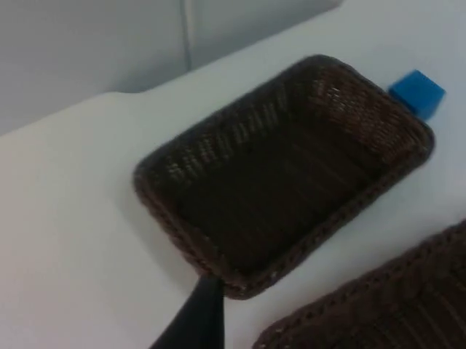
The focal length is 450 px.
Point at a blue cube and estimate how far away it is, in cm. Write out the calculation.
Location: (416, 91)
Endpoints: (401, 78), (437, 108)
Apparent span = √((437 - 401)² + (108 - 78)²) = 47 px
Real span ≈ 5.8 cm
Depth = focal length × real span / apparent span = 450 × 5.8 / 47 = 55.5 cm
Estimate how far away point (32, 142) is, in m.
0.57
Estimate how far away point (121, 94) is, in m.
0.61
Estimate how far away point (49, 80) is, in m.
0.56
